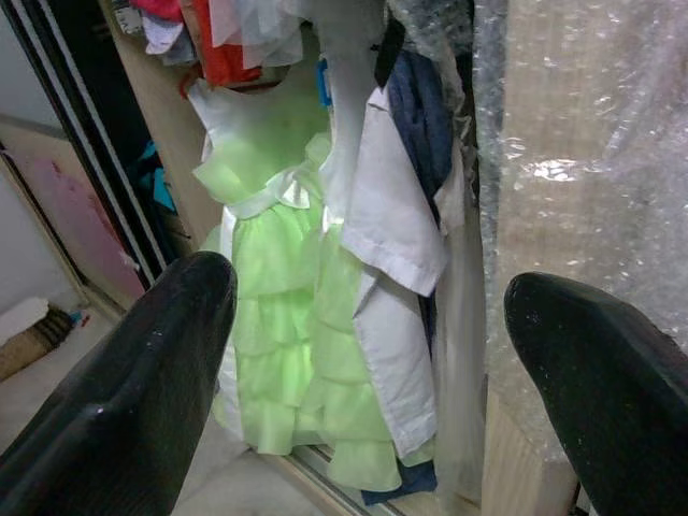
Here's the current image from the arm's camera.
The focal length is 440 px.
Operator: Please report the distance between the lens and point [363, 321].
Robot: approx. 50.2 cm
Operator: is point [593, 424] more distant from the lens than point [381, 115]
Robot: no
Operator: Which one is deeper in the image, point [182, 239] or point [246, 372]?
Robot: point [182, 239]
Operator: Give the depth of point [617, 423] relative to the camera.
Robot: approx. 6.7 cm
